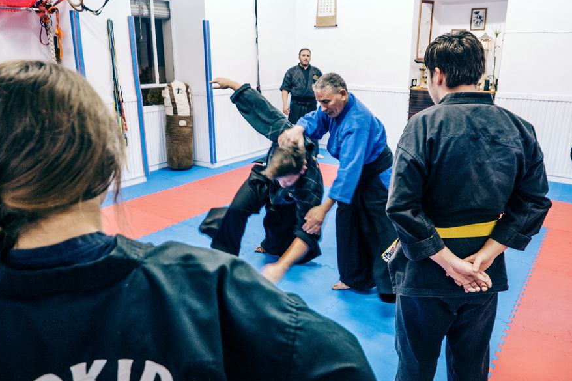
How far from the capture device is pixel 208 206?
538 cm

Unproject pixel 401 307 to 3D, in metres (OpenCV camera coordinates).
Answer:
(0.47, 0.47, 1.84)

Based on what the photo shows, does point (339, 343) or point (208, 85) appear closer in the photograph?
point (339, 343)

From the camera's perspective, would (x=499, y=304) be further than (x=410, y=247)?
Yes

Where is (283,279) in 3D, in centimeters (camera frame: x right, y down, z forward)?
(-2, 71, 362)

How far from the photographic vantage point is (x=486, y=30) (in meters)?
7.48

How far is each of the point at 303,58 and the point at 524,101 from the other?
3449 millimetres

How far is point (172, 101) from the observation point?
681 cm

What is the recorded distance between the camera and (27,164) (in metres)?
0.58

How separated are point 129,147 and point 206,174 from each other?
47.0 inches

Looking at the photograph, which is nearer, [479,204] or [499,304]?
[479,204]

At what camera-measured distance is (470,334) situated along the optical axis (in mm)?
1814

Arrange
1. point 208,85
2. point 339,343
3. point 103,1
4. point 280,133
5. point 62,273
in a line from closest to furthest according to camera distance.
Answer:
point 62,273 < point 339,343 < point 280,133 < point 103,1 < point 208,85

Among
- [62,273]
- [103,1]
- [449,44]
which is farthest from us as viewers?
[103,1]

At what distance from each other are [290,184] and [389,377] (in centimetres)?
130

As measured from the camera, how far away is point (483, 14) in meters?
7.46

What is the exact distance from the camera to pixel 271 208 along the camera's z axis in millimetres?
3622

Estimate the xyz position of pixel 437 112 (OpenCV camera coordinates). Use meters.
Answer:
(0.55, -0.28, 1.64)

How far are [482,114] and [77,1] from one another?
17.0 ft

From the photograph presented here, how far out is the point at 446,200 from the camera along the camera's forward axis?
1.65 metres

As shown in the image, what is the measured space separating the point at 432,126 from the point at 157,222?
377 cm

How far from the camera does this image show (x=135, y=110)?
20.4 ft

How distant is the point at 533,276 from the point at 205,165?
16.6 feet
